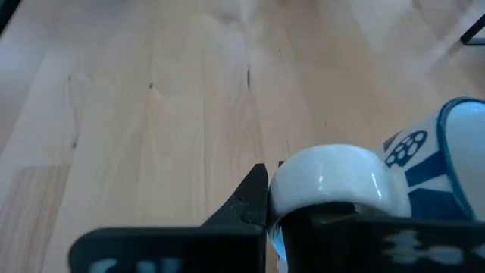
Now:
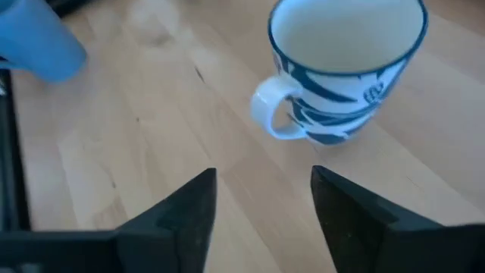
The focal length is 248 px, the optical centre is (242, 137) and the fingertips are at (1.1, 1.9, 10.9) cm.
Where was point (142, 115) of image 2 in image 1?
[158, 84]
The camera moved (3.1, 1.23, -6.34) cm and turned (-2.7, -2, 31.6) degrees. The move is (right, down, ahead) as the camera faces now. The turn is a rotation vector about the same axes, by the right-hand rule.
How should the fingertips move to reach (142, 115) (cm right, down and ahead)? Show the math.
In image 1: (158, 84)
Lens distortion: small
With the camera's turn undone = (158, 84) rotated by (2.7, 2, -31.6) degrees = (148, 123)
Shift in y = 123 − 115 = 8 px, too small to triangulate
Depth ≈ 28.4 cm
Right of the camera = (x − centre x) × depth ÷ focal length = (142 − 242) × 28.4 ÷ 248 = -11.5 cm
Down from the camera = (y − centre y) × depth ÷ focal length = (115 − 137) × 28.4 ÷ 248 = -2.5 cm
Offset = (right, down, depth) − fingertips = (-11.5, -2.5, 28.4) − (1.1, 1.9, 10.9) = (-12.6, -4.4, 17.5) cm
Between the fingers? no
